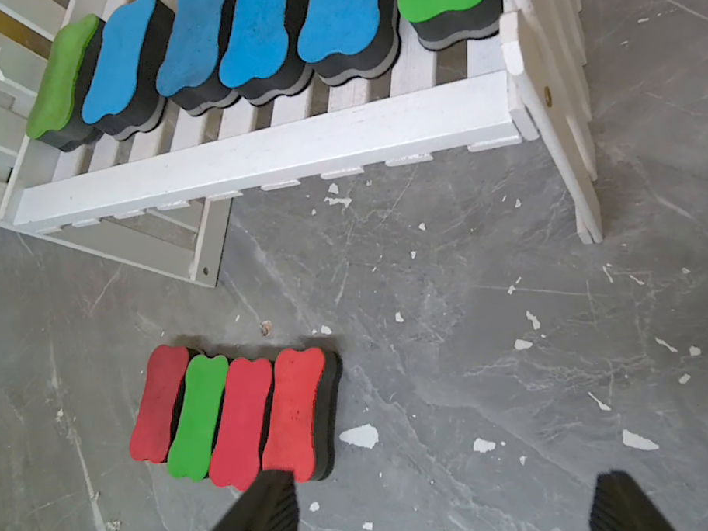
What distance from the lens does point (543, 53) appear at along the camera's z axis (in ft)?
0.57

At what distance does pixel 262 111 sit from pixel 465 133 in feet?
0.37

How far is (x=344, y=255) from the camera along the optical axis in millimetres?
367

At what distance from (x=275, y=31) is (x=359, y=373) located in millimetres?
198

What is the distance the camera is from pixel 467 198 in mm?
325

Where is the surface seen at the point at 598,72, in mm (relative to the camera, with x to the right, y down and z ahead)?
(153, -112, 297)

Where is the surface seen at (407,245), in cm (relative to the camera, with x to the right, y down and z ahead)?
(3.8, -1.3, 34.2)

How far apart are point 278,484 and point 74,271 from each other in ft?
1.60

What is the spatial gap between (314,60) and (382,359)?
0.18 metres

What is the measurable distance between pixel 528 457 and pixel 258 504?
0.718ft

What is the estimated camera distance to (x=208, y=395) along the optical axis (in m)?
0.38

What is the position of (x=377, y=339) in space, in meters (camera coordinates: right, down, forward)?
(0.018, 0.042, 0.337)

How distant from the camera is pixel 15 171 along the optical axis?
311mm

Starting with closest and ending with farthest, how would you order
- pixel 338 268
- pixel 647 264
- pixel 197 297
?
pixel 647 264 < pixel 338 268 < pixel 197 297

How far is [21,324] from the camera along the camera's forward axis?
0.54 meters

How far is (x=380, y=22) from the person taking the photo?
0.645 feet

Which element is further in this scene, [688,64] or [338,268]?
[338,268]

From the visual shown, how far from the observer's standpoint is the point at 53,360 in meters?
0.50

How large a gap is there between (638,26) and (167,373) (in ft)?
1.25

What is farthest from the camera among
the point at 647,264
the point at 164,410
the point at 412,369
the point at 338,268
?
the point at 164,410

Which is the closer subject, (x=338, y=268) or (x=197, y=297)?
(x=338, y=268)

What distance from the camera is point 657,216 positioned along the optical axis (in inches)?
10.30

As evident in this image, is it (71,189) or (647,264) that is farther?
(71,189)
